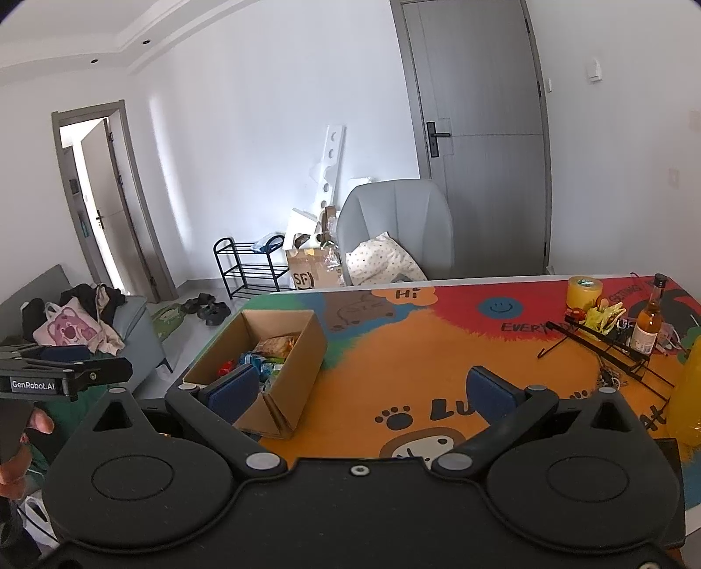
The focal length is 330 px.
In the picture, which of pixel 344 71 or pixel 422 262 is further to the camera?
pixel 344 71

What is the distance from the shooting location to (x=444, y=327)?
0.627 meters

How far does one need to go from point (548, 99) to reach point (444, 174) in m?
0.895

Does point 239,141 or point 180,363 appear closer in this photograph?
point 180,363

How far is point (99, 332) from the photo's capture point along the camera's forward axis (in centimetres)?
141.0

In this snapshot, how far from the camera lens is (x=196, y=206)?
2618mm

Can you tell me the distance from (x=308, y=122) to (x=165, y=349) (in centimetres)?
195.2

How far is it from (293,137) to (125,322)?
5.450 ft

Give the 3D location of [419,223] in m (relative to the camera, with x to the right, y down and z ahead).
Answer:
(0.240, -0.262, 1.296)

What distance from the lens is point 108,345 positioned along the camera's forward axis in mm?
1353

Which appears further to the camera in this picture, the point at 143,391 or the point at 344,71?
the point at 344,71

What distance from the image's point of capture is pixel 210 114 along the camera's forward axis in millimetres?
2173

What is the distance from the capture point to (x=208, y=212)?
8.551ft

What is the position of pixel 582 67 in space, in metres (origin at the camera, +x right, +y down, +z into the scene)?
(0.993, -0.990, 0.949)

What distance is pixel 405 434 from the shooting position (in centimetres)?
41.5

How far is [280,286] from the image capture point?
2517mm

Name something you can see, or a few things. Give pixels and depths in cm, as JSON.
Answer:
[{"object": "sofa", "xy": [127, 324], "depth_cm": 151.0}, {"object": "mat", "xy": [416, 359], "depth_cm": 55.5}]

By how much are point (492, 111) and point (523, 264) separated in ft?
3.583
